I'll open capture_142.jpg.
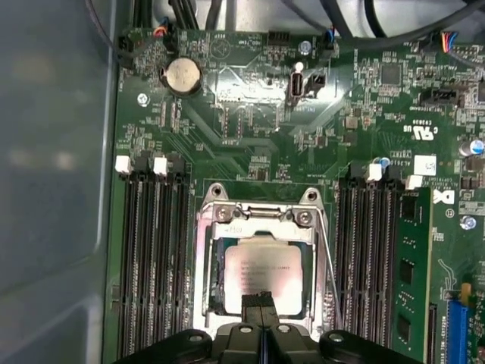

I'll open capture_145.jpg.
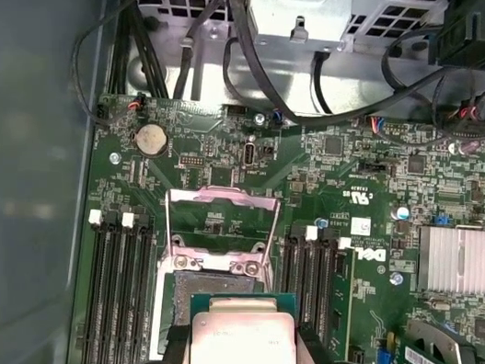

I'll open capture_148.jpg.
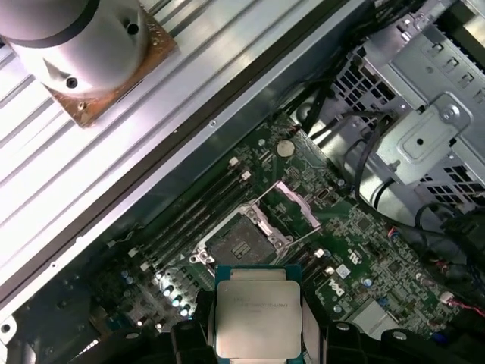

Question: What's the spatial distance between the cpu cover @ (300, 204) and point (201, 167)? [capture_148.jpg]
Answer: 117 mm.

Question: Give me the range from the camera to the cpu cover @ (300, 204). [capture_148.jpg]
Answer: 337 mm.

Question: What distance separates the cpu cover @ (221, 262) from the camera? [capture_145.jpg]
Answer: 234 mm.

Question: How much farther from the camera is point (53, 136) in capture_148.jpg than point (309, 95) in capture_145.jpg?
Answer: 100 mm.

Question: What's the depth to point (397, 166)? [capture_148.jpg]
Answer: 261 mm.

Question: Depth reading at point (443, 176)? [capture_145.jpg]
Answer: 257 mm.

